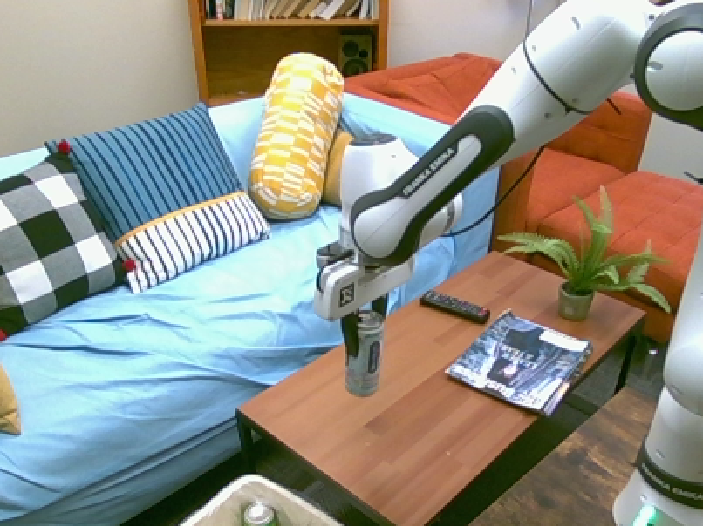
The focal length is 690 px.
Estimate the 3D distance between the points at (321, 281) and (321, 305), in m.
0.042
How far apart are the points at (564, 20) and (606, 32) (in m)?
0.048
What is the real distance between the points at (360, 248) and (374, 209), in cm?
5.7
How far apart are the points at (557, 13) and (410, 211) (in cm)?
26.4
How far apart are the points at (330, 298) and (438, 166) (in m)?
0.284
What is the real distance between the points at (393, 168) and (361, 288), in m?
0.194
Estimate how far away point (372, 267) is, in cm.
103.1
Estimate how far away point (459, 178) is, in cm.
79.0
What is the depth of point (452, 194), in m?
0.806
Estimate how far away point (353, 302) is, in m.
1.041
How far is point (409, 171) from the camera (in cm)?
82.0
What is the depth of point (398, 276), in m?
1.104
